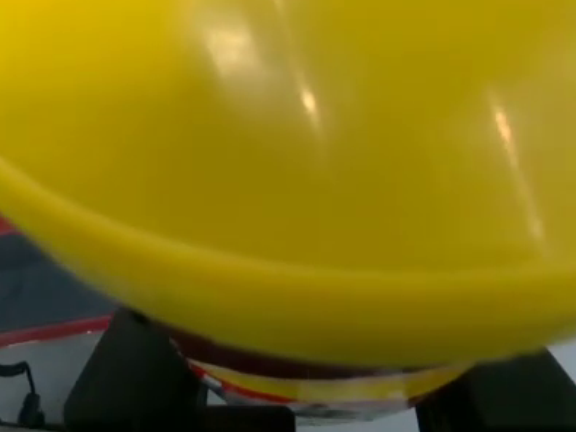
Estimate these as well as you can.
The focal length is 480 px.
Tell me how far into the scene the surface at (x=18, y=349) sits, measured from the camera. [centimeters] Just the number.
93

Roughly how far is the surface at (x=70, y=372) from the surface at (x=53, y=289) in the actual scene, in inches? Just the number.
6

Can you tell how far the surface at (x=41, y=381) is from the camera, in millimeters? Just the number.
914

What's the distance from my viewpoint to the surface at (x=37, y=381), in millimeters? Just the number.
914

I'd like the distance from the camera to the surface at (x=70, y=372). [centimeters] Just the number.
92

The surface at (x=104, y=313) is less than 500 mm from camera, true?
No.

